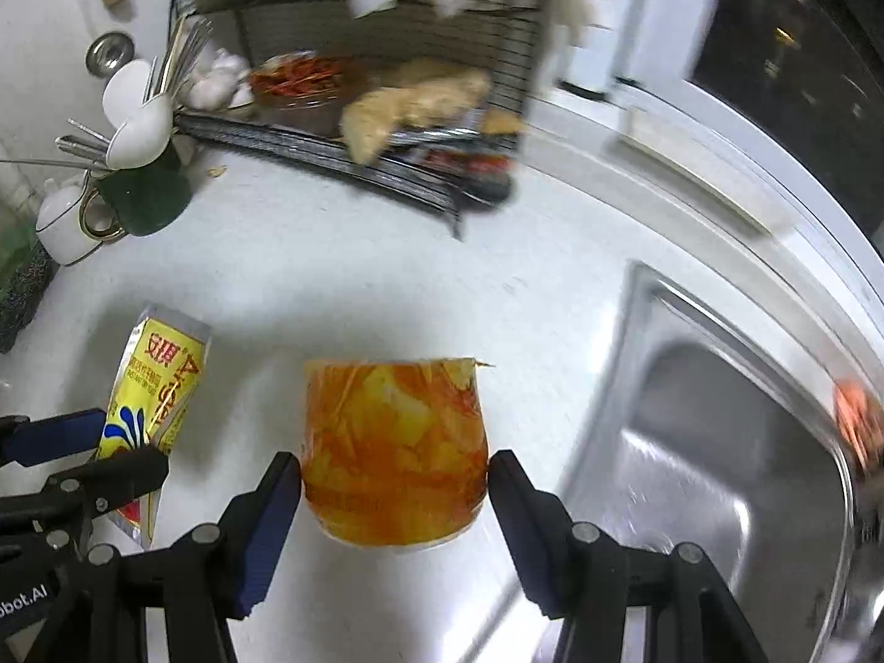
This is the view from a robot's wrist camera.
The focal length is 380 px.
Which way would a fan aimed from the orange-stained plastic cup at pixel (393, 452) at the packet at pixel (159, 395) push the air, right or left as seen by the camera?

Left

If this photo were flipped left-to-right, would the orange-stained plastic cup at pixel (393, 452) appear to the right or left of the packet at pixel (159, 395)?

Left

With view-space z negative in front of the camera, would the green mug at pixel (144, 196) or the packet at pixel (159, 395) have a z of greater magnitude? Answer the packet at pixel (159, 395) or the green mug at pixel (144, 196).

The green mug

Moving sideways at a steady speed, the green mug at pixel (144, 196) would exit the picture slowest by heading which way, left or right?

Right

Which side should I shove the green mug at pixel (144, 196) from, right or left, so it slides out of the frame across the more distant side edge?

Left

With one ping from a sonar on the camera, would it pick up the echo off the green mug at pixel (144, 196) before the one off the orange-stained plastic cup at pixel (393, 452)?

No

